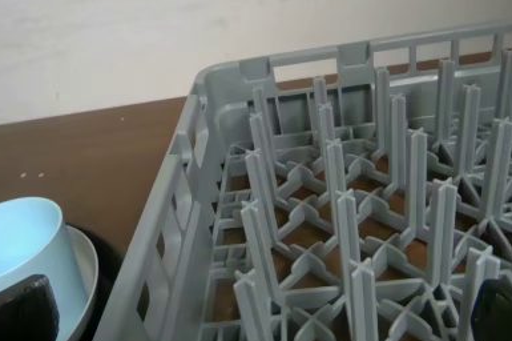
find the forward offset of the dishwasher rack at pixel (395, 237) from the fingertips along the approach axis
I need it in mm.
179 millimetres ahead.
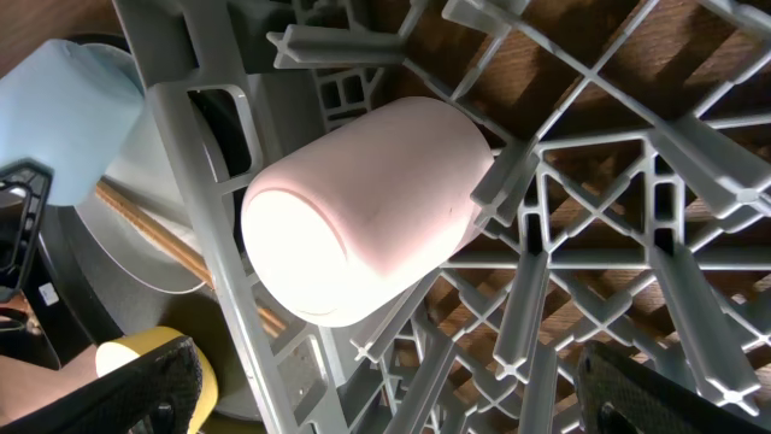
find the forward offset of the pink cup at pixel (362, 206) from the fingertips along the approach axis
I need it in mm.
33 millimetres ahead.
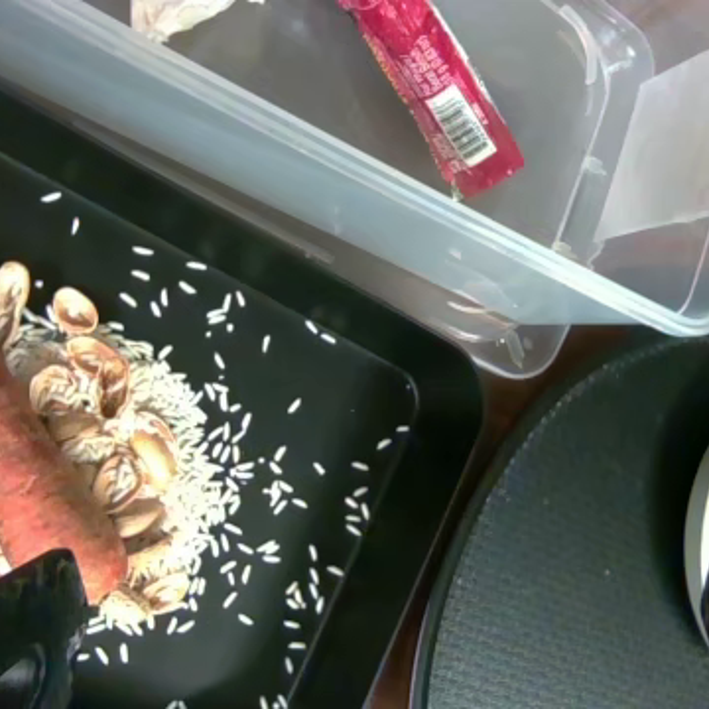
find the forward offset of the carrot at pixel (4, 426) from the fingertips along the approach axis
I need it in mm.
94 millimetres ahead.
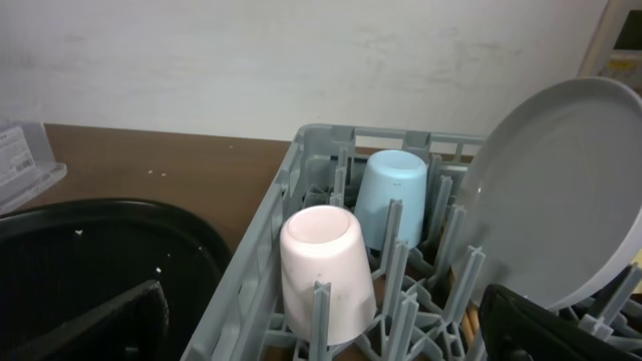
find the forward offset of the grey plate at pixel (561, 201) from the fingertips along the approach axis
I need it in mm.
141 millimetres ahead.
